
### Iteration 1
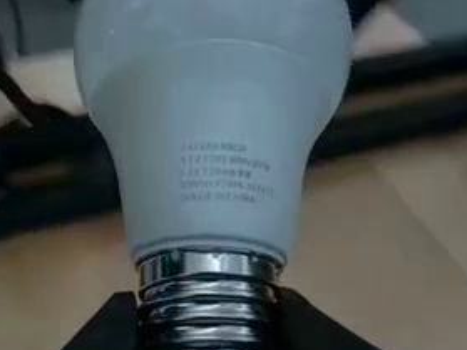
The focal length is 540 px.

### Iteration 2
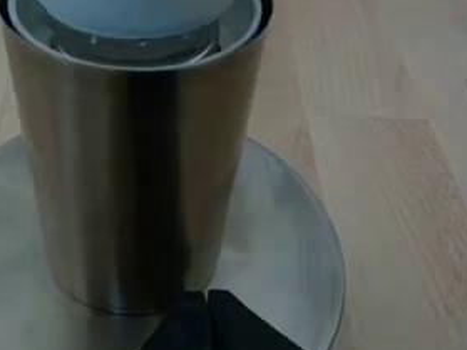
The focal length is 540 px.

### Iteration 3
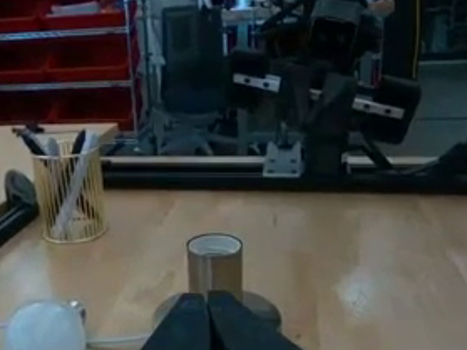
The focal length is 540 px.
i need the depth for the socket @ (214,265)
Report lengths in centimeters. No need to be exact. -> 38 cm
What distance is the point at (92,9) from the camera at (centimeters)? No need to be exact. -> 337 cm
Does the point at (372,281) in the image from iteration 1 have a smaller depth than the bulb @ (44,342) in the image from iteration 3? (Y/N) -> Y
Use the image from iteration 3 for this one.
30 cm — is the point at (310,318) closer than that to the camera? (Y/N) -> N
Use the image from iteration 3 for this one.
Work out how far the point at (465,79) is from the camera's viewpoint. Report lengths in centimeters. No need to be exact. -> 544 cm
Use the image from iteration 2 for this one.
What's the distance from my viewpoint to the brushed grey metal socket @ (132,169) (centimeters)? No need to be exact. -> 9 cm
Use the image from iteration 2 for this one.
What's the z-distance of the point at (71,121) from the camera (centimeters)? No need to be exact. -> 8 cm
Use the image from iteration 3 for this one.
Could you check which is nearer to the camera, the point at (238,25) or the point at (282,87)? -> The point at (282,87)
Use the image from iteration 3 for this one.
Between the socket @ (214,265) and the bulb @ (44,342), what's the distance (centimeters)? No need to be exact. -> 13 cm
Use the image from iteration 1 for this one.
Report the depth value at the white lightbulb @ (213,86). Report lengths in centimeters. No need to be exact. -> 10 cm
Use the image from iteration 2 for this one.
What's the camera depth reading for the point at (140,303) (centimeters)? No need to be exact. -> 12 cm
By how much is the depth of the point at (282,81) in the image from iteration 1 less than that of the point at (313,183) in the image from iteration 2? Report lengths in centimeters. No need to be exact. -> 7 cm
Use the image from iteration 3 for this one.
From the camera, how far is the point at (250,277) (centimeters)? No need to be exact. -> 52 cm
